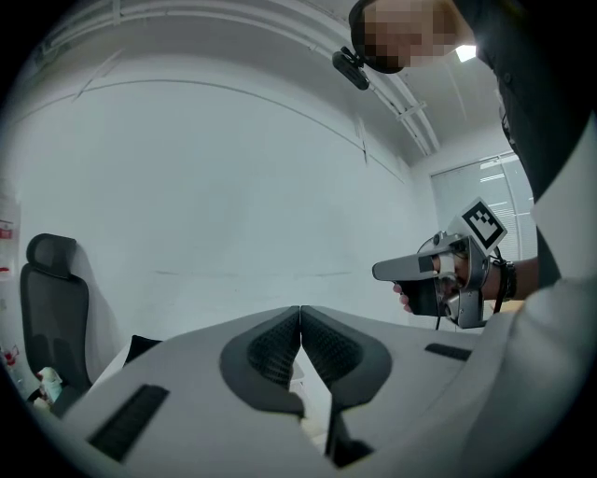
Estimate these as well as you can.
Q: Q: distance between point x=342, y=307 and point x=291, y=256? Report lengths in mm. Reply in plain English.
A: 490 millimeters
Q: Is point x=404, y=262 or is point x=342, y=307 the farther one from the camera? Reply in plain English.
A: Point x=342, y=307, it's more distant.
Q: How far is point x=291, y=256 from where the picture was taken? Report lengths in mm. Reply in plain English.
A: Depth: 687 millimeters.
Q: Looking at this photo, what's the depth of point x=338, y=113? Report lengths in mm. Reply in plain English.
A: Looks like 1027 millimeters.
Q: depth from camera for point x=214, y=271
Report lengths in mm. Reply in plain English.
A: I'd estimate 513 millimeters.
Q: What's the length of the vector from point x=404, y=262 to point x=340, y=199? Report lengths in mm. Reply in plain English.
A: Close to 798 millimeters.
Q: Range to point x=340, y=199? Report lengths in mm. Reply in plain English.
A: 883 millimeters, roughly.
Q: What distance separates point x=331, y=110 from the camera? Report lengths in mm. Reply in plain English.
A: The depth is 984 millimeters.
